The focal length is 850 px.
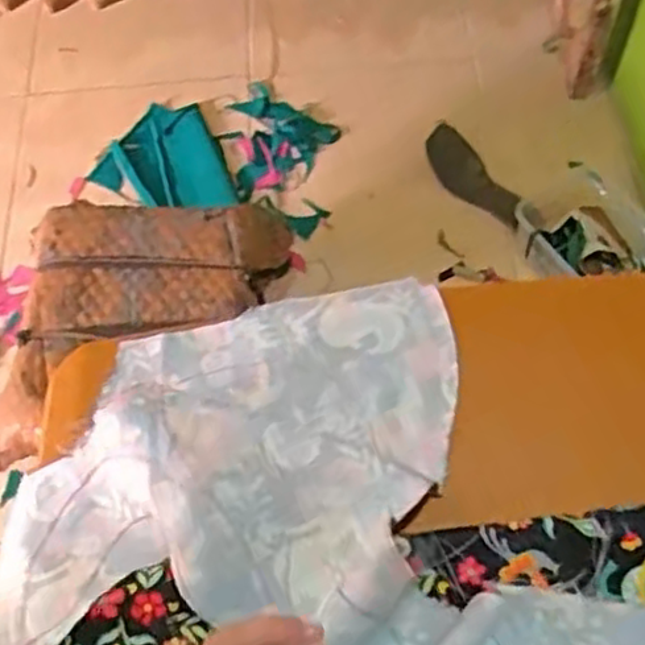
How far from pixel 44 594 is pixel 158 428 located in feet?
0.309

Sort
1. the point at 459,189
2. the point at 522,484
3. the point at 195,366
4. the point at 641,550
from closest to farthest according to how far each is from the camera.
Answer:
the point at 641,550 < the point at 195,366 < the point at 522,484 < the point at 459,189

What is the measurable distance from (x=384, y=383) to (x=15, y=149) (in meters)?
1.189

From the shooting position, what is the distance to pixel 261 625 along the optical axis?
327 millimetres

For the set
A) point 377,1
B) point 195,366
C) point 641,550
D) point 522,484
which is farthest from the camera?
point 377,1

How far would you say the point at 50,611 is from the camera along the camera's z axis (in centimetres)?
39.6

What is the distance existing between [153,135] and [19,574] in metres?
1.088

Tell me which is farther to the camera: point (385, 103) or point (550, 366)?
point (385, 103)

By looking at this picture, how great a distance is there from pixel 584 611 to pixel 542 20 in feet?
4.009

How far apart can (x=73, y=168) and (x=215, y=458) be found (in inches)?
44.69

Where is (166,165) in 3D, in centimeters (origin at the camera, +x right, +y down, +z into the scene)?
(-25.7, -26.0, 140.0)

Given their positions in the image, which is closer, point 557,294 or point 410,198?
point 557,294

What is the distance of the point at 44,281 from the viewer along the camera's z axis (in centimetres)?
101.0

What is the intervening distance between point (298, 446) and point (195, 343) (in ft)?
0.308

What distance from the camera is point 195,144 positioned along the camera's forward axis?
4.683 ft

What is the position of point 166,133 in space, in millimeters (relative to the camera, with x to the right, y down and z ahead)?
(-259, -314, 1406)

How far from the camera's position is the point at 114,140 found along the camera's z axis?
1399mm

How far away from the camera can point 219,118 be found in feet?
4.696

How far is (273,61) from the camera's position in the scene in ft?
4.775

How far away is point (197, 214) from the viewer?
3.430 feet

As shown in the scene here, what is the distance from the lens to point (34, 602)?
1.312ft

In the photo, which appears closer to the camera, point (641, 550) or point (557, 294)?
point (641, 550)

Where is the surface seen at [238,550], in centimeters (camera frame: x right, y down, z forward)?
(-3.8, 10.3, 38.6)
